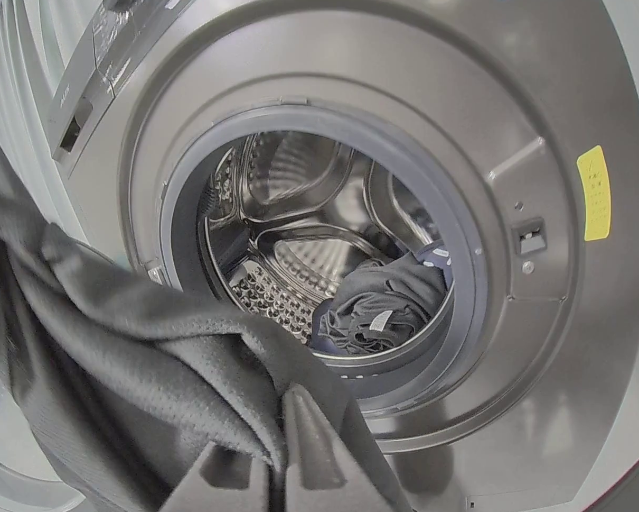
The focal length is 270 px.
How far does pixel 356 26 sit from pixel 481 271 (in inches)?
6.87

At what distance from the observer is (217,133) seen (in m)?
0.195

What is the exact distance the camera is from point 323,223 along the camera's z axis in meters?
0.519

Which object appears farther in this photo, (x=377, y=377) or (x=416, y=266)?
(x=416, y=266)

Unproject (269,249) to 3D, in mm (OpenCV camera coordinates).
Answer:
(-113, -15, 617)

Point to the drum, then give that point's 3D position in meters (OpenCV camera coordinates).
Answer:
(292, 234), at (-0.056, -0.045, 0.572)

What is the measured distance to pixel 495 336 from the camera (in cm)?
19.6

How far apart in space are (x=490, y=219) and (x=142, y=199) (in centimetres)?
33.3

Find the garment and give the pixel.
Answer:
(122,362)

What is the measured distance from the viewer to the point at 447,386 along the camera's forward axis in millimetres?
229

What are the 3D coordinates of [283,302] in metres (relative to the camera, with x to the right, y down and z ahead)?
(-0.076, 0.101, 0.583)

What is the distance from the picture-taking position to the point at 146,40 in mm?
166

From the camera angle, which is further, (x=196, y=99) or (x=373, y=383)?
(x=373, y=383)

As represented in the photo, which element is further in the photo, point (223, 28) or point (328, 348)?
point (328, 348)

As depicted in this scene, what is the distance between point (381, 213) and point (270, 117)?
323mm

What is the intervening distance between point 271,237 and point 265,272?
8.1 cm

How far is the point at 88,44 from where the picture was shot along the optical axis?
0.183 m

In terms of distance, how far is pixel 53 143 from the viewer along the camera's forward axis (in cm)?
26.3

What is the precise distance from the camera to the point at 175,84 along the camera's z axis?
0.629 ft
